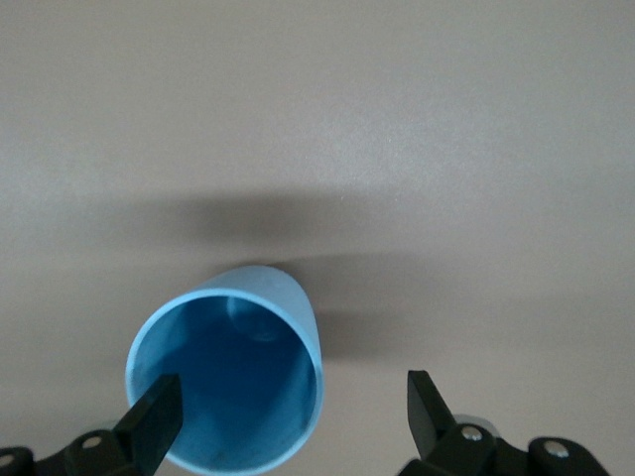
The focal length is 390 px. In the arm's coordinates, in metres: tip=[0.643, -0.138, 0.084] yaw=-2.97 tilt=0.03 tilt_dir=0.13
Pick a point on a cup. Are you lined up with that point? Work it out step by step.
Cup: pixel (226, 383)
Going straight down, the gripper lands at: (305, 313)
Gap right in the image: about -0.042 m
Gap up in the image: about -0.025 m
Image right, in the arm's axes = (cos(yaw), sin(yaw)) = (cos(-2.97), sin(-2.97)) = (-0.985, -0.171)
Image up, in the arm's axes = (-sin(yaw), cos(yaw)) = (0.171, -0.985)
Move = gap right * image right + gap up * image up = -0.042 * (-0.985, -0.171) + (-0.025) * (0.171, -0.985) = (0.037, 0.032) m
Target = tip + move = (0.643, -0.138) + (0.037, 0.032) = (0.680, -0.106) m
Distance to move = sqrt(0.037^2 + 0.032^2) = 0.049 m
Lined up (within 0.02 m)? 0.049 >= 0.02, so no
